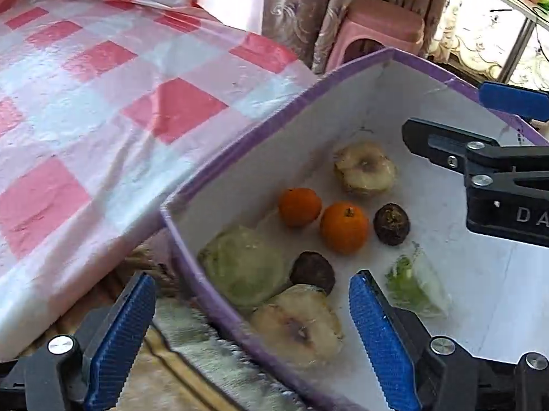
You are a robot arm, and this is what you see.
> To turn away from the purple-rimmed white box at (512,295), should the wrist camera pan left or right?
left
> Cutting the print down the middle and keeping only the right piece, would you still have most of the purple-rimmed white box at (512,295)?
yes
